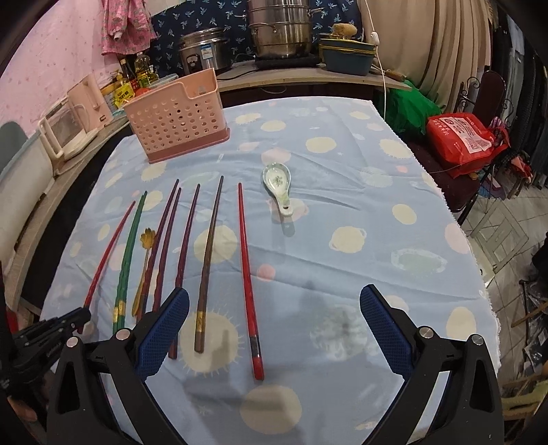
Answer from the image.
Query: From this vantage point, how far off is the point at (170, 392)? Report lengths in centimeters. Just the number.
Result: 13.7
Query: From this vantage point, how far off is the point at (107, 331)? Report lengths in centimeters. Just the number.
Result: 17.3
Query: From this vantage point, how far off is the point at (224, 75)? Report lengths in centimeters. Just the number.
Result: 73.5
